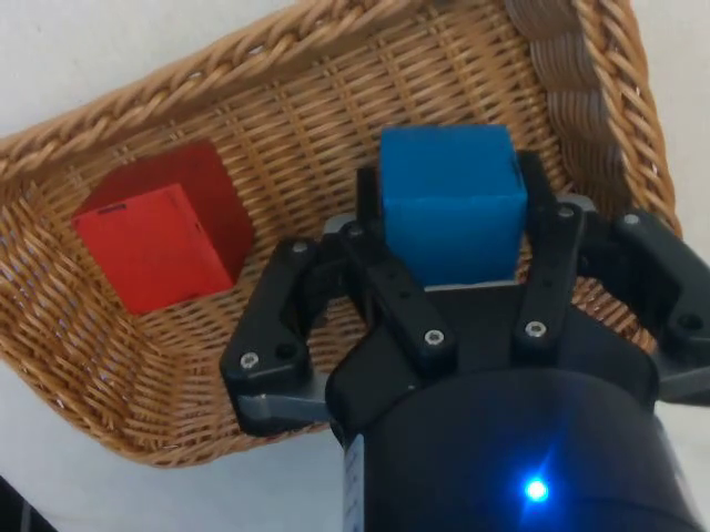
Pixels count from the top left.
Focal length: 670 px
how wide the red block is in cm? Digits only.
6.6
Find the distance between the wicker basket at (294, 94) and the red block at (166, 227). Measure in cm. Digits only.
7.8
